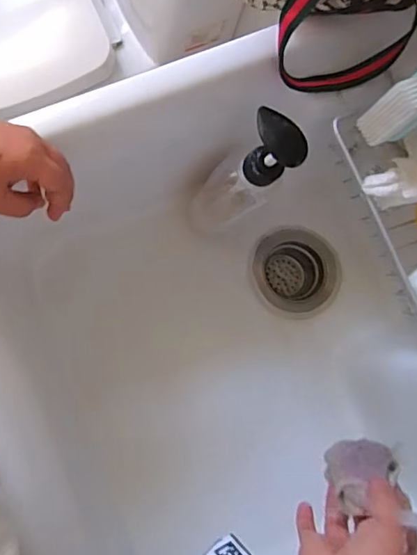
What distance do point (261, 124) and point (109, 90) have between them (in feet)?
0.465

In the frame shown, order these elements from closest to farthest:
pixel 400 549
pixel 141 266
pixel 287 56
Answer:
pixel 400 549 → pixel 287 56 → pixel 141 266

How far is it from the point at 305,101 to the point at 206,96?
0.103 meters

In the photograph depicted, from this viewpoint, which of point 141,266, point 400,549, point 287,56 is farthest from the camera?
point 141,266

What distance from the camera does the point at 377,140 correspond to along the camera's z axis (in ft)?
1.564

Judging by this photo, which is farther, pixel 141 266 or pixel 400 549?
pixel 141 266

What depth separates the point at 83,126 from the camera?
1.432 ft

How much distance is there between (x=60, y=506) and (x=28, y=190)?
14.76 inches

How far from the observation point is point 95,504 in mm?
570

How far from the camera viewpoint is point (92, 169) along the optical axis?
509mm

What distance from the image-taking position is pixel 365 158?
1.734 feet

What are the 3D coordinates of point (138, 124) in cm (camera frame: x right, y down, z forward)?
(-7.2, -15.5, 47.9)

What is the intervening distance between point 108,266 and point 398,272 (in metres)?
0.335

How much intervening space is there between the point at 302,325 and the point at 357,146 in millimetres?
245

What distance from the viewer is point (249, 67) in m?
0.467

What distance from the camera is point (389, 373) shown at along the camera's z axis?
1.855 ft

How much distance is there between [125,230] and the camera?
635 millimetres

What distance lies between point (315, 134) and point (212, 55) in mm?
146

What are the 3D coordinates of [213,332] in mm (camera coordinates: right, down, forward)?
(-1, 65, 658)

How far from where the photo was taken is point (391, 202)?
50.2cm

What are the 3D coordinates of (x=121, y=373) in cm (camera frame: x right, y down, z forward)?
(-11.6, 11.8, 63.8)
